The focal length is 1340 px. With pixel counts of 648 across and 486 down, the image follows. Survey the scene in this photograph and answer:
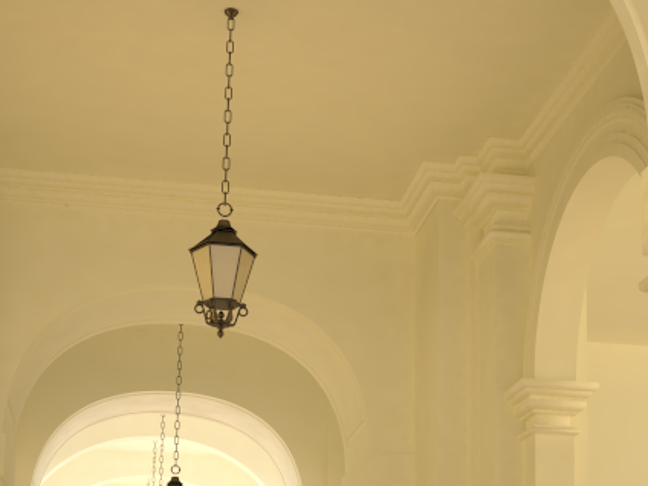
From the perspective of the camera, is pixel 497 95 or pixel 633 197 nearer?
pixel 497 95

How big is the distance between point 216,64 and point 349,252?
318cm

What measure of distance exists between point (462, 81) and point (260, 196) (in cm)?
298

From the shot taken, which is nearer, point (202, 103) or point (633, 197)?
point (202, 103)

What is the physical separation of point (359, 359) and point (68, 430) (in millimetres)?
6037

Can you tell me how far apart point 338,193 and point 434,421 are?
105 inches

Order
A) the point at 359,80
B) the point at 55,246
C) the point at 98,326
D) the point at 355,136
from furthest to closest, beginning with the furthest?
the point at 98,326 → the point at 55,246 → the point at 355,136 → the point at 359,80

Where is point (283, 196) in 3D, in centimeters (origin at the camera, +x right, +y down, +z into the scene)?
(-41, -45, 1387)

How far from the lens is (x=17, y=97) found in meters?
12.1

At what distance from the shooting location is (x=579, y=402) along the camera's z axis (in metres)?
11.5

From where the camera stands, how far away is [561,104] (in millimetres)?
11714

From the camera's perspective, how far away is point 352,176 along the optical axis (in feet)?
44.3

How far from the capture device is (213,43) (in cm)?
1112

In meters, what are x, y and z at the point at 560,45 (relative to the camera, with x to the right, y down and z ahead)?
(1.85, -1.51, 11.02)

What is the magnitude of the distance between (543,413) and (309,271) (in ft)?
10.9

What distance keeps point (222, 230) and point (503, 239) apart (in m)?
3.34

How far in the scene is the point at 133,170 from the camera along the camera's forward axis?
44.2ft

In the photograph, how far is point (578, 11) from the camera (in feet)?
34.6

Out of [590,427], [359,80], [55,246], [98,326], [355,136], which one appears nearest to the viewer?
[359,80]

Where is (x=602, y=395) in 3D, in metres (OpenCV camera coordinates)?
(3.92, 2.11, 18.75)

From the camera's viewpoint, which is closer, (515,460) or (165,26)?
(165,26)

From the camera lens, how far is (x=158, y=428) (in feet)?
74.9

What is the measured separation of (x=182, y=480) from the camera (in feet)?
86.7
